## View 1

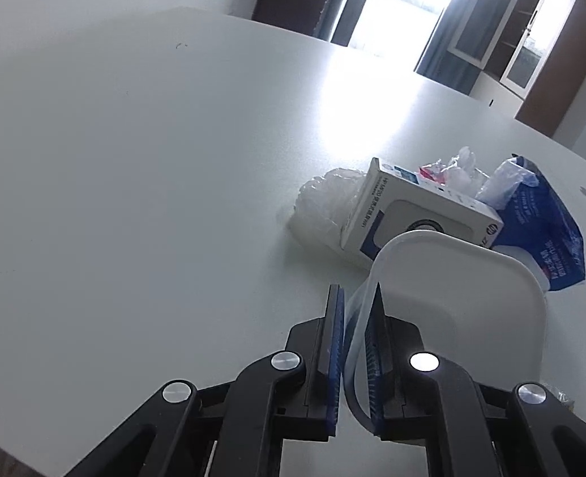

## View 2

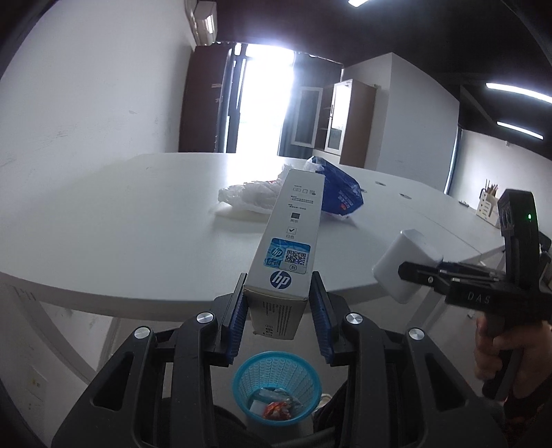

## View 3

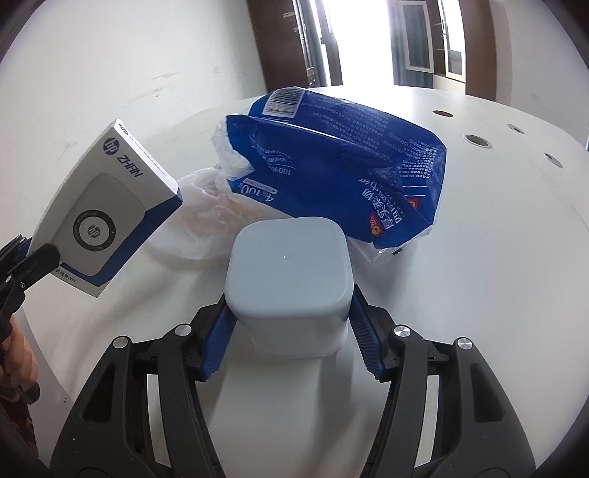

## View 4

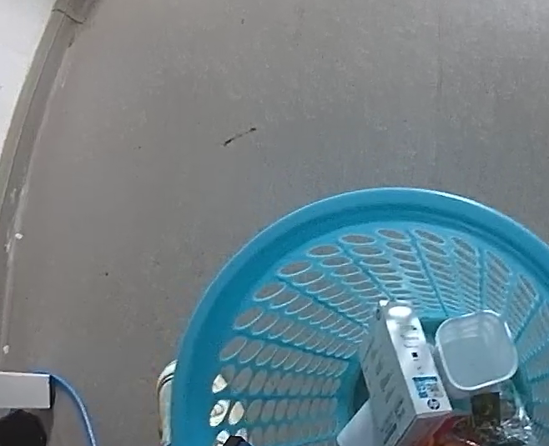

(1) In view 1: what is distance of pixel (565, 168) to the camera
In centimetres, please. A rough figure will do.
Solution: Approx. 82 cm.
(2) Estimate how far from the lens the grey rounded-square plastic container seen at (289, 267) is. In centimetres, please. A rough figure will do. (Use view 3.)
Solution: Approx. 9 cm.
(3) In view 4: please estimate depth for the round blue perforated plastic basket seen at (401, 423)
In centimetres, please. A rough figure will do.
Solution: Approx. 37 cm.
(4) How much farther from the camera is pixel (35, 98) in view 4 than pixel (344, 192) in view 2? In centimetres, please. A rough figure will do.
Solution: 45 cm.
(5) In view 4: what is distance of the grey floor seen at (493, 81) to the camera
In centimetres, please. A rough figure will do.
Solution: Approx. 54 cm.
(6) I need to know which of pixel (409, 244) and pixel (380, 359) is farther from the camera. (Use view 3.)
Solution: Pixel (409, 244).
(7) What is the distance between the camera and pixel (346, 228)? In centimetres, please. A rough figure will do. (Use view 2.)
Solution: Approx. 42 cm.
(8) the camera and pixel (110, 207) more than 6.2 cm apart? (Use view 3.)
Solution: Yes.
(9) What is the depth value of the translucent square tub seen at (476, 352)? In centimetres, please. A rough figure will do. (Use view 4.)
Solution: Approx. 37 cm.
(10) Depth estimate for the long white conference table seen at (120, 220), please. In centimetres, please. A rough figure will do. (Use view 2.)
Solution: Approx. 32 cm.
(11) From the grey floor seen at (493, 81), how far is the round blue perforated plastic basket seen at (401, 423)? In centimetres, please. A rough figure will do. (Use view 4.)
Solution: Approx. 40 cm.
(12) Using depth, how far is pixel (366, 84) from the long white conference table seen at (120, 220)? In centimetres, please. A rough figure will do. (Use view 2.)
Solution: Approx. 292 cm.
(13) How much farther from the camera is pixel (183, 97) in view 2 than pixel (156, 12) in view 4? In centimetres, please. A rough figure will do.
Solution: 107 cm.
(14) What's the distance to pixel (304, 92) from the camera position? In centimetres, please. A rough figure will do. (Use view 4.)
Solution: Approx. 65 cm.
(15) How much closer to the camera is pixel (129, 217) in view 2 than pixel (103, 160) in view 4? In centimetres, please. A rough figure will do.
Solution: 44 cm.
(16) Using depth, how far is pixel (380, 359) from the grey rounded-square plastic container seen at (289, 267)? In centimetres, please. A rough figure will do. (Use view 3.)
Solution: Approx. 5 cm.
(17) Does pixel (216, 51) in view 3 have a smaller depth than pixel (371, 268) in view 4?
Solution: No.
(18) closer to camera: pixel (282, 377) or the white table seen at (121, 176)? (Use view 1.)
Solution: Pixel (282, 377).
